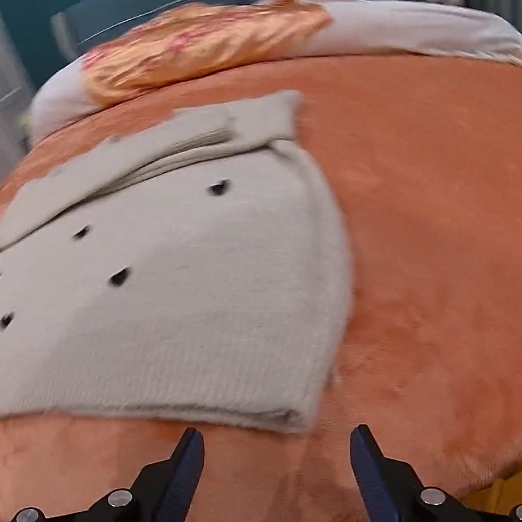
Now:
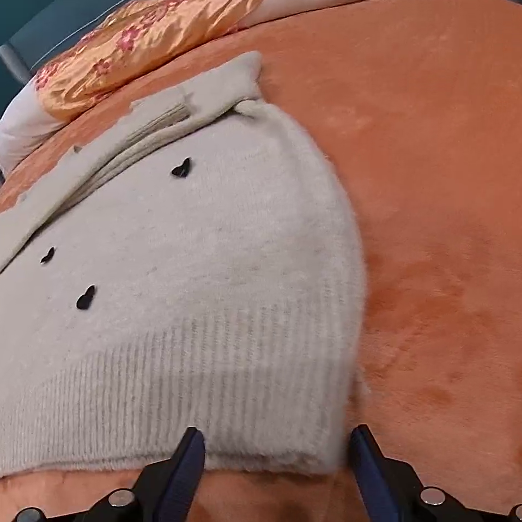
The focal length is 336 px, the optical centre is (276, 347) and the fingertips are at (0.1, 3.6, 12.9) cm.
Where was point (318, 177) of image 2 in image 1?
[329, 222]
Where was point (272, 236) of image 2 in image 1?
[287, 260]
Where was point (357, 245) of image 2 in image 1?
[349, 279]
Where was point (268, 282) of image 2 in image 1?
[278, 294]
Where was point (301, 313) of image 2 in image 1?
[300, 320]
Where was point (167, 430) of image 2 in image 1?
[182, 388]
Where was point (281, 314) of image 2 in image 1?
[286, 318]
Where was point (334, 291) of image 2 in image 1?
[327, 309]
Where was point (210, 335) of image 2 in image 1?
[227, 324]
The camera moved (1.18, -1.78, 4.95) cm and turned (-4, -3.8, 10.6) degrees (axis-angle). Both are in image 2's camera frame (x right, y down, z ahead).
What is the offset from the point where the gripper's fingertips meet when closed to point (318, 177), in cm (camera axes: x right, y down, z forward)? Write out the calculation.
Match in image 1: (329, 222)
Lens distortion: too large to triangulate
Depth ≈ 16.7 cm
Right of the camera ≈ 2.3 cm
Down from the camera ≈ -9.3 cm
Offset = (right, down, depth) − fingertips = (2.3, -9.3, 16.7) − (0.1, 3.6, 12.9) = (2.2, -12.9, 3.8) cm
Between the fingers? no
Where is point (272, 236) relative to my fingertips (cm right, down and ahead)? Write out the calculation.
Match in image 1: (287, 260)
Lens distortion: small
Without the rotation = (287, 260) rotated by (4, 3.8, -10.6) degrees = (291, 232)
Shift in x = 291 − 272 = 19 px
Pixels from centre = 291 − 276 = 15 px
Depth = (focal length × move right − pixels from centre × move ahead) / shift = (336 × 1.18 − 15 × 4.95) / 19 = (396.48 − 74.25) / 19 = 322.23 / 19 = 17.0 cm
Right of the camera ≈ -0.2 cm
Down from the camera ≈ -5.8 cm
Offset = (right, down, depth) − fingertips = (-0.2, -5.8, 17.0) − (0.1, 3.6, 12.9) = (-0.3, -9.4, 4.1) cm
Between the fingers? no
